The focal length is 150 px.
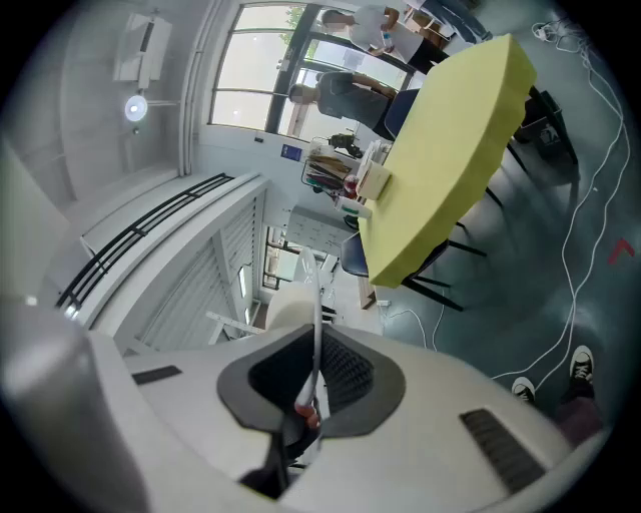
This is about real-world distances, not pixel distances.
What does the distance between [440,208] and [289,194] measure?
3.598 m

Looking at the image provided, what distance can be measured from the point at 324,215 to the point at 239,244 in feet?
7.403

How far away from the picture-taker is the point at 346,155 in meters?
2.975

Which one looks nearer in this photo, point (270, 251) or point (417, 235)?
point (417, 235)

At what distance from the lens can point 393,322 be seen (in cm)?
135.4

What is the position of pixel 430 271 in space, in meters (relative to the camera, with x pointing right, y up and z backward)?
(0.934, -0.159, -1.115)

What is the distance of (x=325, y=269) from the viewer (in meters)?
5.076

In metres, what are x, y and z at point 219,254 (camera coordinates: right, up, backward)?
(-1.815, -0.050, -2.461)

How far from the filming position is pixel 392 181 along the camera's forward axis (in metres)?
0.719

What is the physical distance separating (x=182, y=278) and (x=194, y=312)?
82.7 cm

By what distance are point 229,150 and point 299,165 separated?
5.868ft

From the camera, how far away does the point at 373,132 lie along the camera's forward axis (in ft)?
7.721

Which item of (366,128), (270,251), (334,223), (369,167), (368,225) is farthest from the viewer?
(270,251)

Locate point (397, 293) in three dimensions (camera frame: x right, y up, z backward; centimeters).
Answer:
(80.1, -42.4, -144.6)

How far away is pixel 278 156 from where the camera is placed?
2.996 m

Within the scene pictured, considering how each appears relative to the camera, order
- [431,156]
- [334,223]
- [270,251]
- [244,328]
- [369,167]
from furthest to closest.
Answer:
[270,251] > [334,223] > [244,328] > [369,167] > [431,156]

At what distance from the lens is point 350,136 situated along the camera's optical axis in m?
2.392

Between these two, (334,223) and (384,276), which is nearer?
(384,276)

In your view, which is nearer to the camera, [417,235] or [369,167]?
[417,235]

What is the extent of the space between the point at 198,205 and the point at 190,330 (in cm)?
213.2

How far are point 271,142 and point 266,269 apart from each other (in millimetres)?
4249

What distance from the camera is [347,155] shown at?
3.015m

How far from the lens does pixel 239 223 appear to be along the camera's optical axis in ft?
10.640
